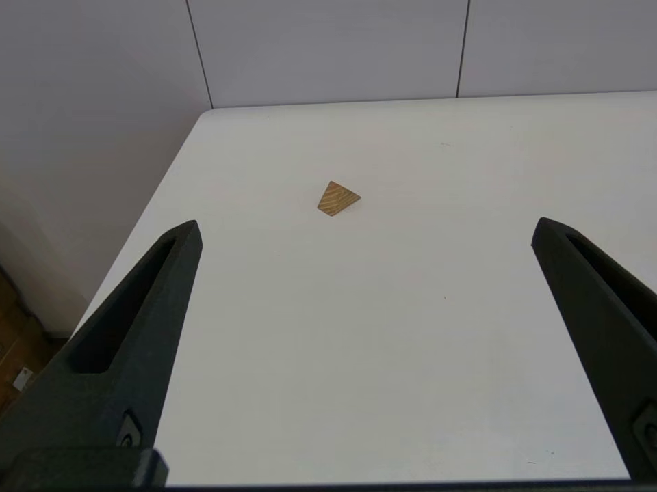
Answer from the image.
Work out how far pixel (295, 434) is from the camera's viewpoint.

300 mm

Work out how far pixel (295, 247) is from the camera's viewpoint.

450 mm

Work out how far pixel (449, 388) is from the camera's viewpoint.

319 mm

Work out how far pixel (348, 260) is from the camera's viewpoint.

430 mm

